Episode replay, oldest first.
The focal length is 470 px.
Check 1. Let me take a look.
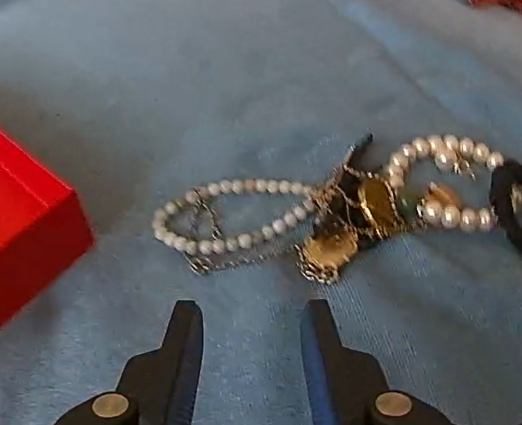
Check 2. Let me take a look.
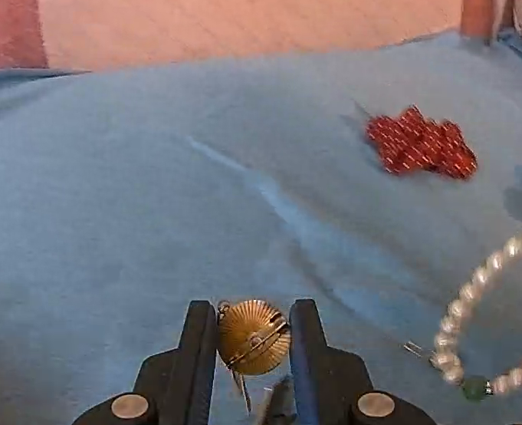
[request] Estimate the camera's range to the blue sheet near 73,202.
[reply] 13.0 inches
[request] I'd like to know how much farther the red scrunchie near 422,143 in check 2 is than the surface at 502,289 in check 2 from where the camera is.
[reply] 3.2 inches
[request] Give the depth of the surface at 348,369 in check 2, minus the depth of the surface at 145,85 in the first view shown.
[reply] -7.6 inches
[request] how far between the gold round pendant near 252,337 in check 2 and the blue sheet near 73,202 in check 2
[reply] 10.0 inches
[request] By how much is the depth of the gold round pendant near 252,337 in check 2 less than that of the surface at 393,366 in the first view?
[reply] 1.6 inches
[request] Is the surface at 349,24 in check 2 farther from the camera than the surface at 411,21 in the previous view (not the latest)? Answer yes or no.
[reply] Yes
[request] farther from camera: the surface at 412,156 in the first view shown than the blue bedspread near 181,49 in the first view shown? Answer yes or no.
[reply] No
